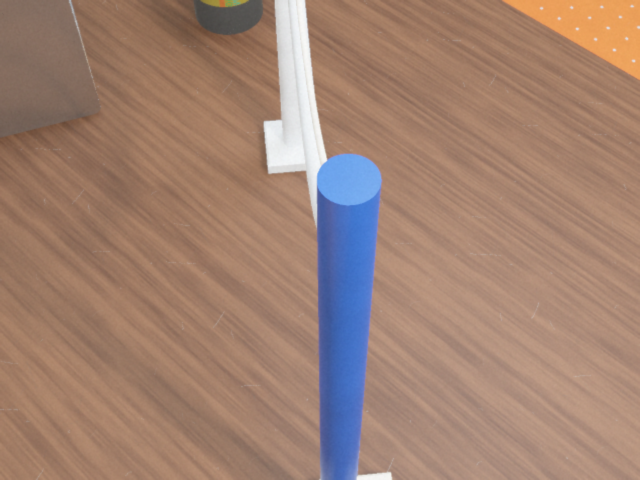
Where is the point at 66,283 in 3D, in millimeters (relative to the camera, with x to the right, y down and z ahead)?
(-230, 39, 837)

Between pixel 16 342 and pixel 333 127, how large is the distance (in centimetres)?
37.0

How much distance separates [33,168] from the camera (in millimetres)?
911

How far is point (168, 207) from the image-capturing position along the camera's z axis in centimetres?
88.4

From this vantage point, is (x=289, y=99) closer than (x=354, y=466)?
No

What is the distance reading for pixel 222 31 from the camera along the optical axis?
3.318ft

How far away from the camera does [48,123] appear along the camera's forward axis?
3.076 feet

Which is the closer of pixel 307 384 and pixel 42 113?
pixel 307 384

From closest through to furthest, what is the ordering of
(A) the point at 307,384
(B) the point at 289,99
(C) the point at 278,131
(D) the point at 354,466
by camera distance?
(D) the point at 354,466
(A) the point at 307,384
(B) the point at 289,99
(C) the point at 278,131

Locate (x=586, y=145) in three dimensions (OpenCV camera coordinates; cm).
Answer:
(26.7, -9.5, 92.4)

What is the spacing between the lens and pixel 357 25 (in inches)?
40.26

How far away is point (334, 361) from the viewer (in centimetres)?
44.6

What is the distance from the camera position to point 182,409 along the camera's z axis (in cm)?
76.7

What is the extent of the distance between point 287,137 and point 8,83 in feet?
0.874

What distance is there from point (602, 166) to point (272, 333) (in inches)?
14.53

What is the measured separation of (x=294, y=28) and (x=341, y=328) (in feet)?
0.852

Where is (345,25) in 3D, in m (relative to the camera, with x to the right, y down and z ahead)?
(0.028, -0.237, 1.023)

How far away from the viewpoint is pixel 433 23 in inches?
40.31

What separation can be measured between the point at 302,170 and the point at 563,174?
0.255 meters

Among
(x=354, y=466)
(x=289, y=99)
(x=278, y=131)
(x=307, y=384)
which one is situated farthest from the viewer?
(x=278, y=131)

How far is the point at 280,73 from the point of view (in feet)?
2.712

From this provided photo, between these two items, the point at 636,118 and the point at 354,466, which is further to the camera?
the point at 636,118

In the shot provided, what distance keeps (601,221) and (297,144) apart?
299mm
